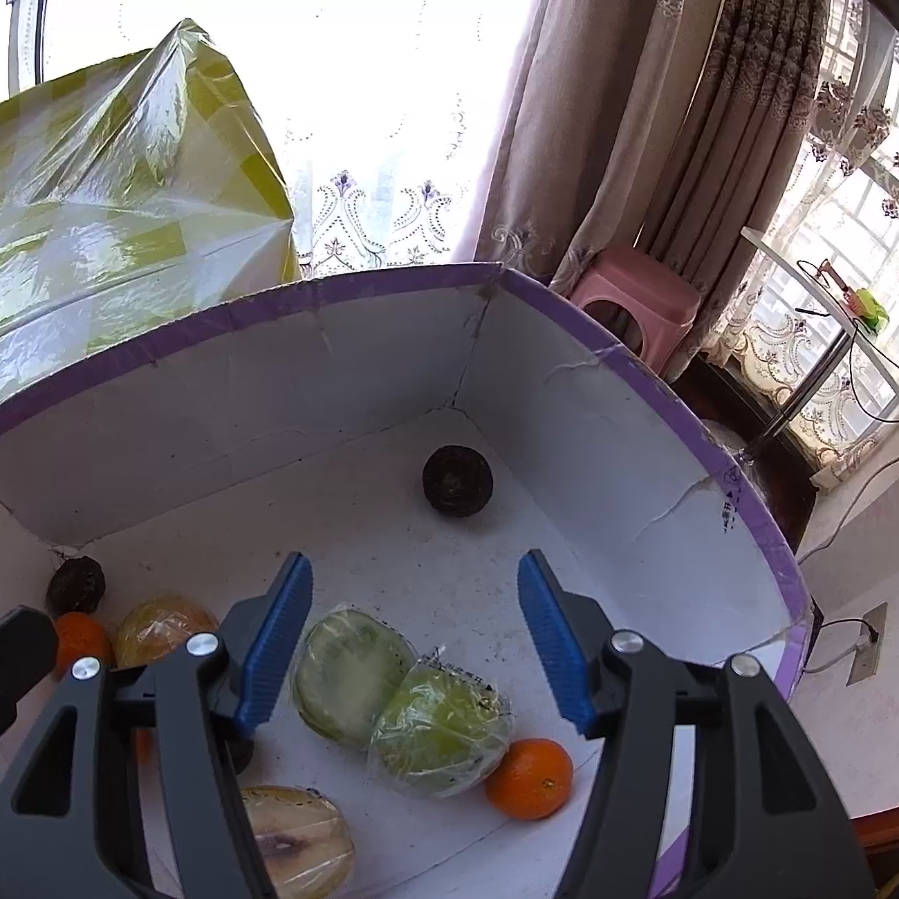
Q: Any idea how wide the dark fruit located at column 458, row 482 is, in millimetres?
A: Best guess: 39 mm.
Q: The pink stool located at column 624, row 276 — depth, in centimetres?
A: Its depth is about 81.6 cm.
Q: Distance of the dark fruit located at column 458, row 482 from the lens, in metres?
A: Depth: 0.234 m.
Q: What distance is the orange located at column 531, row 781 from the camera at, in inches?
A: That's 5.5 in.
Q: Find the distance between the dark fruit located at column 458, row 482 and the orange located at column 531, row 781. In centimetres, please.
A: It's about 16.0 cm.
